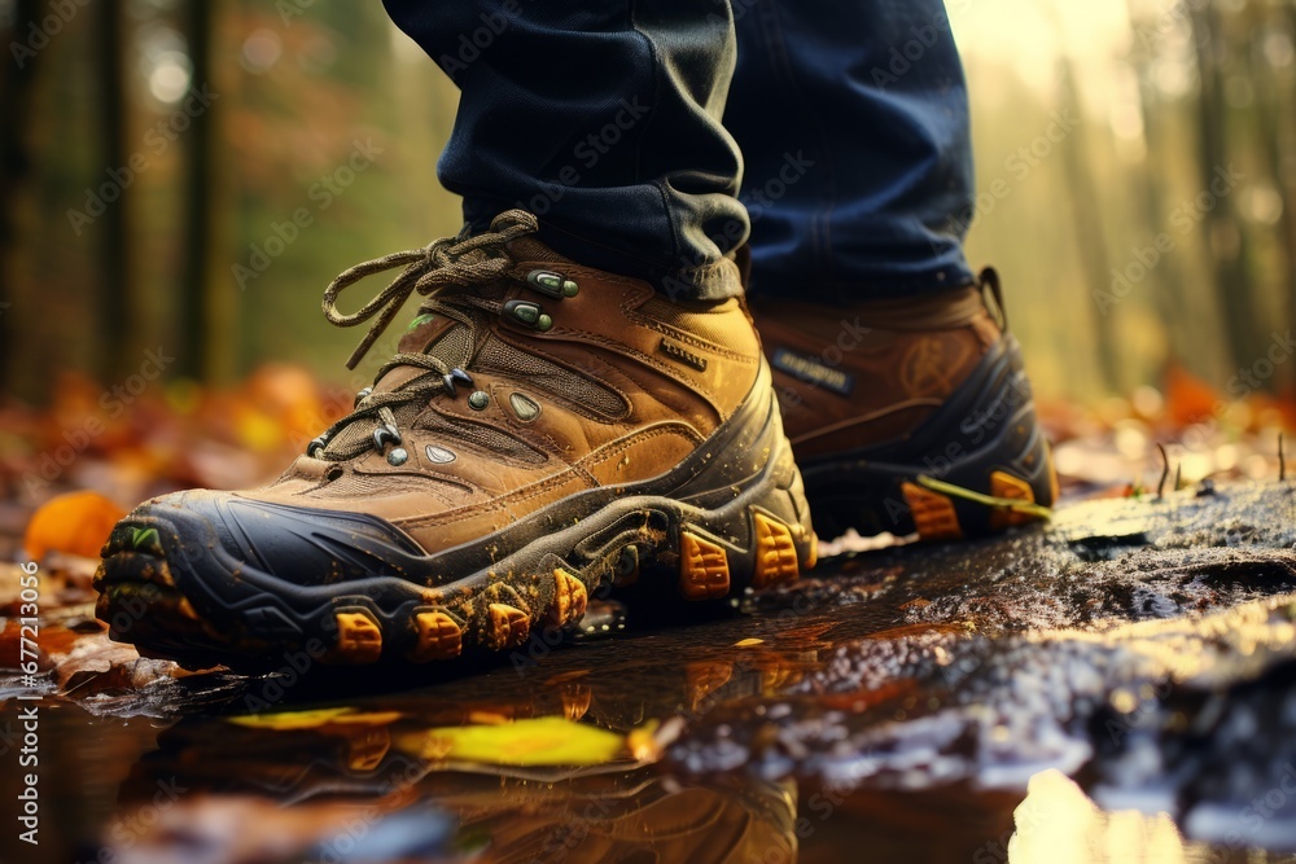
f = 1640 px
Length of the yellow leaf at (517, 742) (longest side)? 3.1 inches.
Give me the range from the camera to the yellow leaf at (517, 742). 22.2 inches.
How much length does the brown hiking boot at (485, 476) have? 11.8 inches.
What's the biggest dimension of the black rubber sole at (490, 573)? 11.1 inches.
